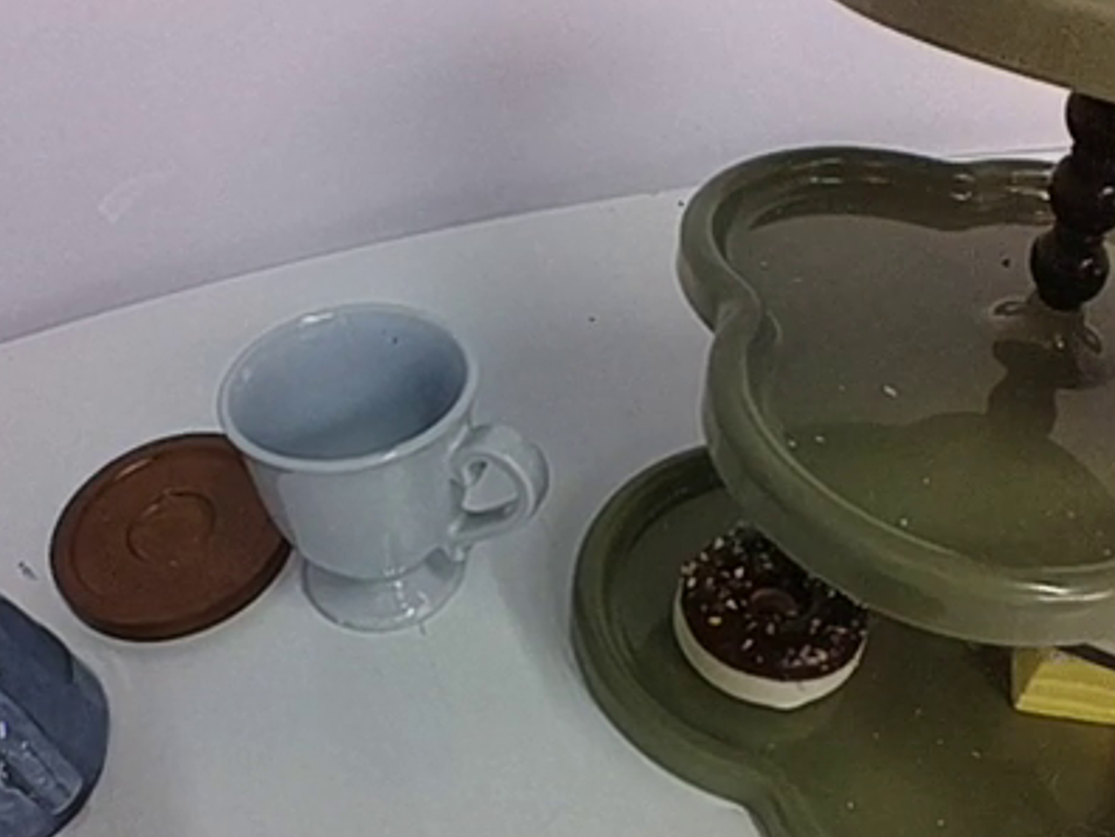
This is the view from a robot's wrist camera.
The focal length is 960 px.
Prompt: Would the mug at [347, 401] turn out narrow enough for fingers spreading to 40 millimeters?
(1) Yes
(2) No
Response: 2

Prompt: Which way, right or left, should the mug be shifted to be centred horizontally in the image?
(1) left
(2) right
Response: 2

